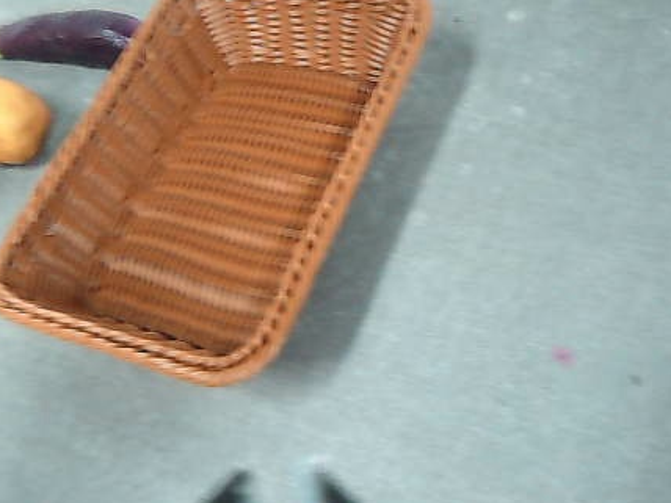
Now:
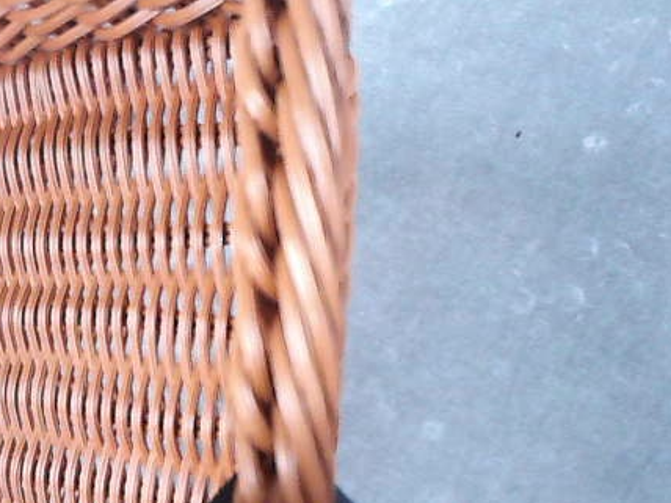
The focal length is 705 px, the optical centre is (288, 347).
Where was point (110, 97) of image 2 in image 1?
out of view
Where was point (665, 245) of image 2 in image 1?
[580, 69]
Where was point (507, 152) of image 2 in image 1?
[449, 32]
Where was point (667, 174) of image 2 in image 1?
[574, 25]
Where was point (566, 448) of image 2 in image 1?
[523, 214]
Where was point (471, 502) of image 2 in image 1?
[451, 263]
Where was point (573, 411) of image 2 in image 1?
[524, 188]
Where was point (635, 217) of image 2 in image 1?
[554, 55]
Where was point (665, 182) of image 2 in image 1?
[574, 30]
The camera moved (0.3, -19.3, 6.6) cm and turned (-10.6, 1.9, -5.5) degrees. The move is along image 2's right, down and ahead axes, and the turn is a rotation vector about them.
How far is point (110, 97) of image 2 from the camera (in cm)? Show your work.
Match in image 1: out of view, so can't triangulate
Depth ≈ 22.0 cm
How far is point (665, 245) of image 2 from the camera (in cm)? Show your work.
Match in image 1: (580, 69)
Lens distortion: small
Without the rotation = (580, 69) rotated by (10.6, -1.9, 5.5) degrees = (612, -58)
Disparity in y = -58 − 245 = -303 px
Pixels from centre = -58 − 347 = -405 px
Depth = (focal length × move down − pixels from centre × move ahead) ÷ disparity = (705 × (-19.3) − (-405) × 6.6) ÷ (-303) = (-13606.5 − (-2673)) ÷ (-303) = -10933.5 ÷ (-303) = 36.1 cm
